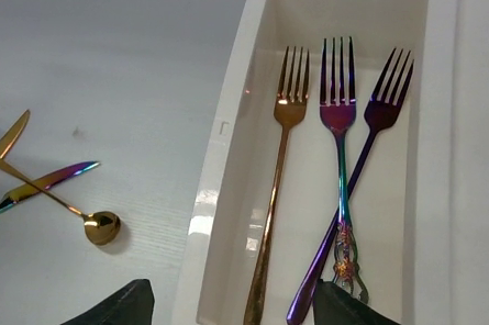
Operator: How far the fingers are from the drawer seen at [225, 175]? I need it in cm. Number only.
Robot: 11.6
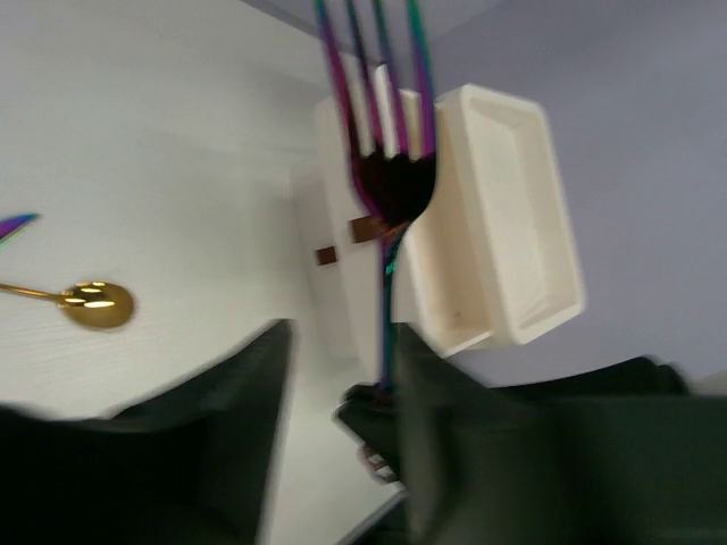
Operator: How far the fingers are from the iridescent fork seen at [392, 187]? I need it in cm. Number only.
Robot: 5.8
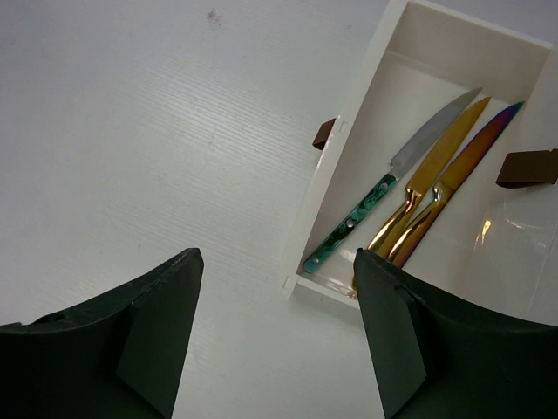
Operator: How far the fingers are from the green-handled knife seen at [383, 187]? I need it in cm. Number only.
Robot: 19.7
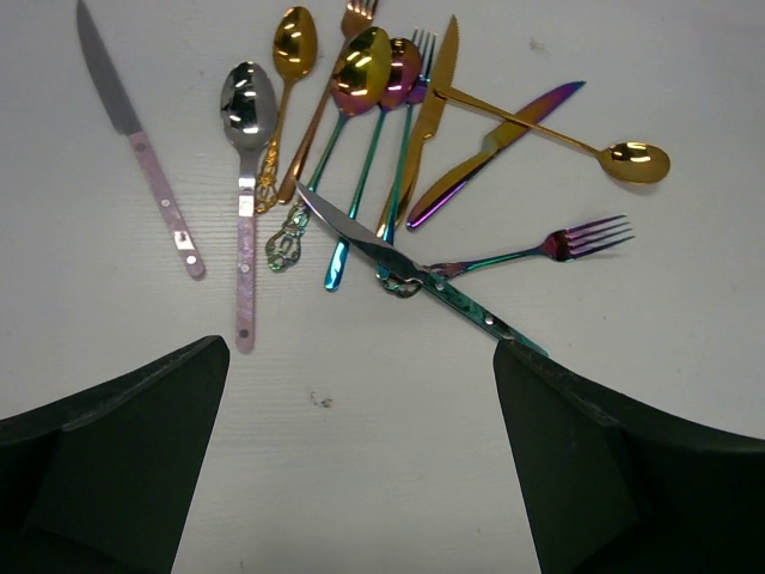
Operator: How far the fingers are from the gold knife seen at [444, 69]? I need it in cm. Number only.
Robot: 32.0
